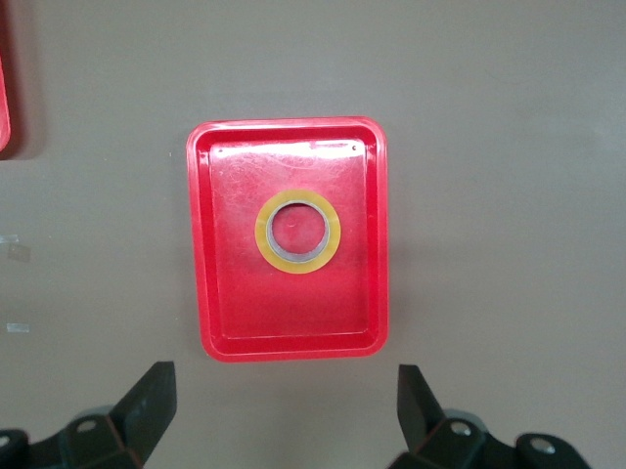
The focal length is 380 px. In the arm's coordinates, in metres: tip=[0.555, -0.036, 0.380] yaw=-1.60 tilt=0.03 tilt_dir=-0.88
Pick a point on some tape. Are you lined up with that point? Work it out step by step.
Tape: at (298, 267)
Spot straight below the gripper: (300, 251)
Error right in the image ~ -0.002 m
Error up in the image ~ -0.015 m
Image right, in the arm's axes = (cos(yaw), sin(yaw)) = (cos(-1.60), sin(-1.60)) = (-0.029, -1.000)
Image up, in the arm's axes = (-sin(yaw), cos(yaw)) = (1.000, -0.029)
Move = error right * image right + error up * image up = -0.002 * (-0.029, -1.000) + (-0.015) * (1.000, -0.029) = (-0.015, 0.002) m
Target = tip + move = (0.555, -0.036) + (-0.015, 0.002) = (0.540, -0.034) m
Length of the move = sqrt((-0.015)**2 + 0.002**2) = 0.015 m
Lined up (within 0.02 m)? 0.015 < 0.02, so yes
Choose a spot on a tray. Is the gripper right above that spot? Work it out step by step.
Tray: at (235, 313)
Spot straight below the gripper: (300, 251)
Error right in the image ~ -0.098 m
Error up in the image ~ -0.091 m
Image right, in the arm's axes = (cos(yaw), sin(yaw)) = (cos(-1.60), sin(-1.60)) = (-0.029, -1.000)
Image up, in the arm's axes = (-sin(yaw), cos(yaw)) = (1.000, -0.029)
Move = error right * image right + error up * image up = -0.098 * (-0.029, -1.000) + (-0.091) * (1.000, -0.029) = (-0.088, 0.101) m
Target = tip + move = (0.555, -0.036) + (-0.088, 0.101) = (0.467, 0.065) m
Length of the move = sqrt((-0.088)**2 + 0.101**2) = 0.134 m
Lined up (within 0.02 m)? 0.134 >= 0.02, so no
